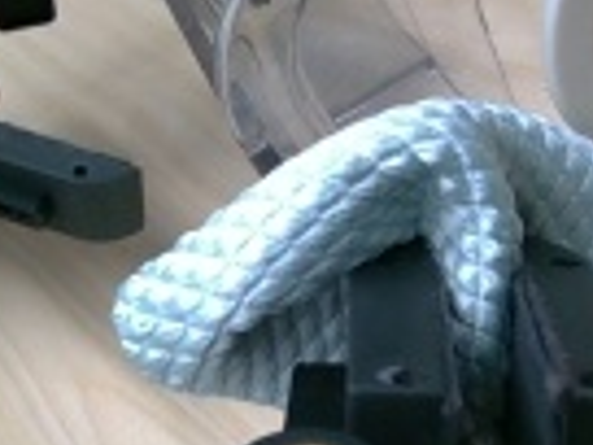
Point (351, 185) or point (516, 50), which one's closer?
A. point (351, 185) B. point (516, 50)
A
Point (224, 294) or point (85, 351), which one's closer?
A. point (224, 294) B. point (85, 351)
A
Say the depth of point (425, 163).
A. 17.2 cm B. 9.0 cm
B
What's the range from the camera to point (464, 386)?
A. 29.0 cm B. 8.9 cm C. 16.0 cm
B
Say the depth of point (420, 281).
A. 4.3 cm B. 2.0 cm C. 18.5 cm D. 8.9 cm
D
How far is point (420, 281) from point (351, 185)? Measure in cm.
1.1 cm
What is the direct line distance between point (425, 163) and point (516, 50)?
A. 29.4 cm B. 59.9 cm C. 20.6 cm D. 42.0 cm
C
